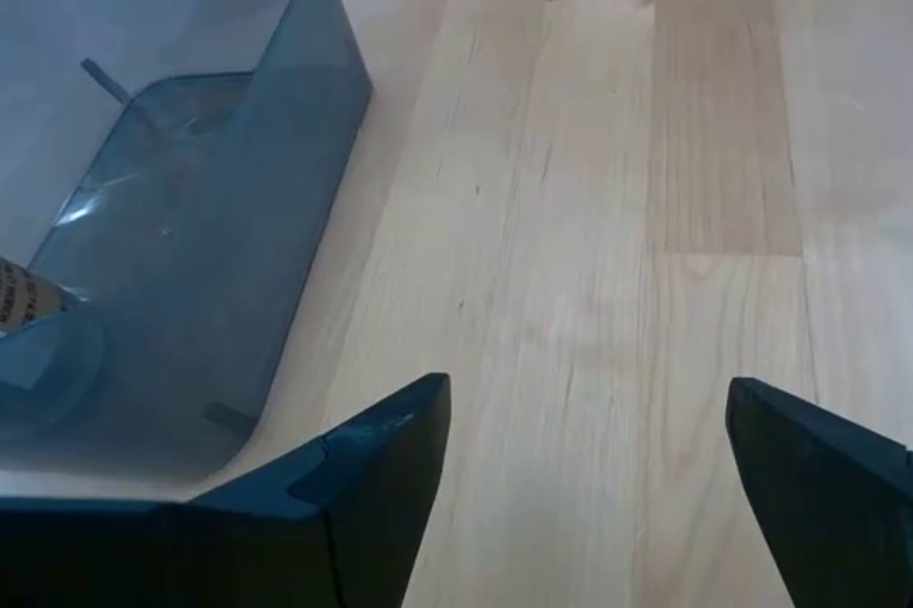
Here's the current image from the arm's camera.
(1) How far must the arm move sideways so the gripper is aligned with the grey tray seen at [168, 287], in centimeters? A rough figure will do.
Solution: Estimate: 10 cm left.
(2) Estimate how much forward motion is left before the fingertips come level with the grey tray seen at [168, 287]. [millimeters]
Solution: Roughly 26 mm.
